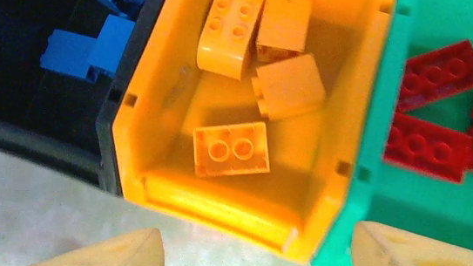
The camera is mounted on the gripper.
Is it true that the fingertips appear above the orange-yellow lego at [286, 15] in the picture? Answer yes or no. no
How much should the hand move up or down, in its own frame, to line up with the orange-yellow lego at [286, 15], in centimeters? 3.3 cm up
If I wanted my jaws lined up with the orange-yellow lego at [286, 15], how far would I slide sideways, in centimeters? 2.2 cm to the right
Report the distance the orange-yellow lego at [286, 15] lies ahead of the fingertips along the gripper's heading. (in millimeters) about 165 mm
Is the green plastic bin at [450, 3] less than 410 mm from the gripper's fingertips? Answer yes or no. yes
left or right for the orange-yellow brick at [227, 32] left
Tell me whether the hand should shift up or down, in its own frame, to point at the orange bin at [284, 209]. down
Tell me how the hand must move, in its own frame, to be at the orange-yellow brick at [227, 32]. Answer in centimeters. 1.7 cm to the left, 2.4 cm up and 15.3 cm forward
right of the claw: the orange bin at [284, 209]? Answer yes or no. yes
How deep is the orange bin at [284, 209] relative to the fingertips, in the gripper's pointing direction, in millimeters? about 102 mm
